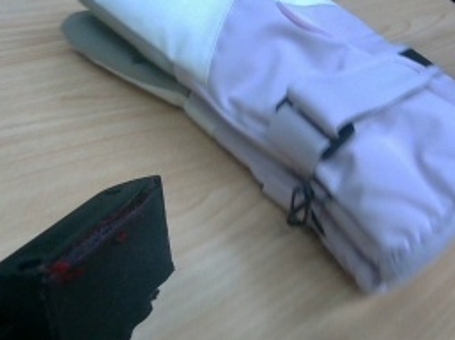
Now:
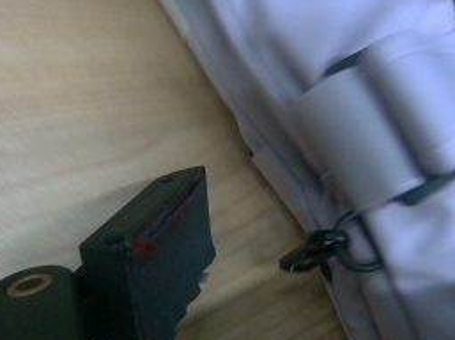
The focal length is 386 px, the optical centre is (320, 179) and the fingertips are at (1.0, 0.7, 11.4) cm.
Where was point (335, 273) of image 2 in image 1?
[326, 229]
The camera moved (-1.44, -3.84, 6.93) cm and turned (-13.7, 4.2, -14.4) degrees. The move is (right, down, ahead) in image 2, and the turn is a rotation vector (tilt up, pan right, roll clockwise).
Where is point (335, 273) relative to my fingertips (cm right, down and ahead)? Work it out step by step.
Match in image 1: (326, 229)
Lens distortion: small
With the camera's turn undone = (326, 229) rotated by (13.7, -4.2, 14.4) degrees = (297, 134)
Parallax in y = 134 − 273 = -139 px
Pixels from centre = 134 − 179 = -45 px
Depth = (focal length × move down − pixels from centre × move ahead) / parallax = (386 × (-3.84) − (-45) × 6.93) / (-139) = (-1482.24 − (-311.85)) / (-139) = -1170.39 / (-139) = 8.4 cm
Right of the camera = (x − centre x) × depth / focal length = (335 − 320) × 8.4 / 386 = 0.3 cm
Down from the camera = (y − centre y) × depth / focal length = (273 − 179) × 8.4 / 386 = 2.0 cm
Offset = (right, down, depth) − fingertips = (0.3, 2.0, 8.4) − (1.0, 0.7, 11.4) = (-0.7, 1.3, -3.0) cm
Between the fingers? maybe
